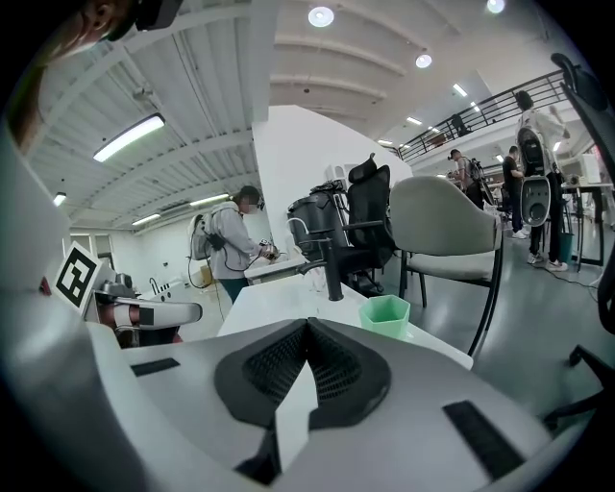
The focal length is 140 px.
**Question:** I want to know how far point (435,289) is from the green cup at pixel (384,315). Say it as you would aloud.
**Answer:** four feet

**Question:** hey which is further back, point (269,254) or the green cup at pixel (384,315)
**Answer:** point (269,254)

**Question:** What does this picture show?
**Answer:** A fisheye view from a gripper over a white table with a pale green container, in a bright workshop-like room with chairs and several people standing and working in the background.

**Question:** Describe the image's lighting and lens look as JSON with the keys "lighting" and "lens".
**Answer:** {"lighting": "bright indoor ceiling lights", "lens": "fisheye with dark corners"}

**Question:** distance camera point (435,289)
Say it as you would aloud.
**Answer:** three feet

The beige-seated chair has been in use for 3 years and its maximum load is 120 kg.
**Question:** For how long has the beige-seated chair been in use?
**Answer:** 3 years

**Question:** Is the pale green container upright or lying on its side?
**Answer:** It is standing upright.

